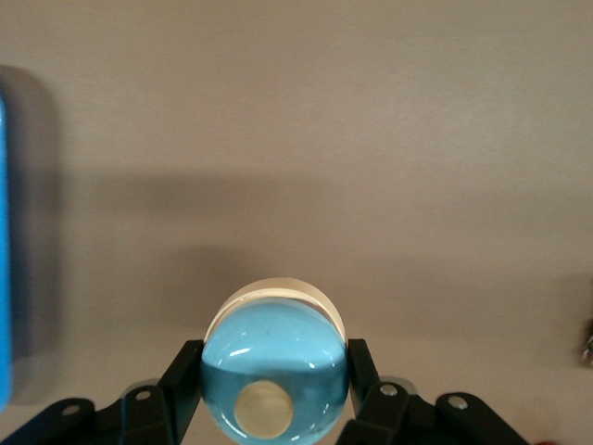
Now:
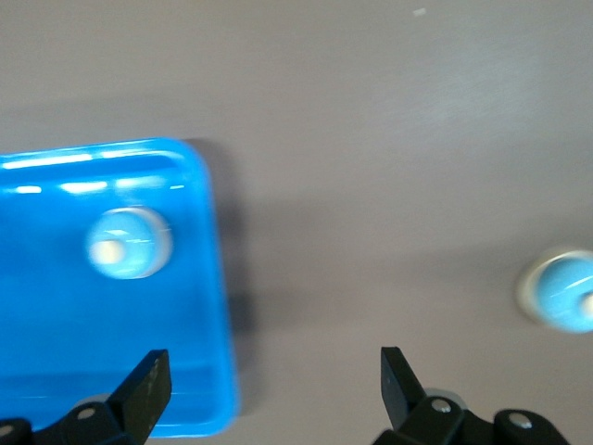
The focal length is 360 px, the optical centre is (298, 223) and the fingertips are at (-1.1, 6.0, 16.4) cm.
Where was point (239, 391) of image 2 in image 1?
[9, 381]
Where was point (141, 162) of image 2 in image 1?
out of view
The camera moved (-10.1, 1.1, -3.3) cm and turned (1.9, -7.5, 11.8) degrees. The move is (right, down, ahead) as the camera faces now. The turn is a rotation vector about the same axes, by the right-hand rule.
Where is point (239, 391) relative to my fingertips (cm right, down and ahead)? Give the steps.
Same point in image 1: (9, 381)
Lens distortion: small
With the camera's turn undone = (9, 381) rotated by (-1.9, 7.5, -11.8) degrees = (111, 429)
Disparity in x = 111 - 239 = -128 px
Pixels from centre = 111 - 298 = -187 px
Depth = (focal length * move right - pixels from centre * move ahead) / disparity = (360 * (-10.1) - (-187) * (-3.3)) / (-128) = (-3636 - 617.1) / (-128) = -4253.1 / (-128) = 33.2 cm
Right of the camera = (x - centre x) * depth / focal length = (239 - 298) * 33.2 / 360 = -5.4 cm
Down from the camera = (y - centre y) * depth / focal length = (391 - 223) * 33.2 / 360 = 15.5 cm
From the fingertips = (right, down, depth) - fingertips = (-5.4, 15.5, 33.2) - (-1.1, 6.0, 16.4) = (-4.3, 9.5, 16.8) cm
Between the fingers? no
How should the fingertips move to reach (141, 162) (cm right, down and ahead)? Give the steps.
Same point in image 1: out of view, so can't triangulate
Depth: about 29.5 cm
Right of the camera: about -13.0 cm
Down from the camera: about -5.1 cm
From the fingertips = (right, down, depth) - fingertips = (-13.0, -5.1, 29.5) - (-1.1, 6.0, 16.4) = (-11.9, -11.1, 13.1) cm
Between the fingers? no
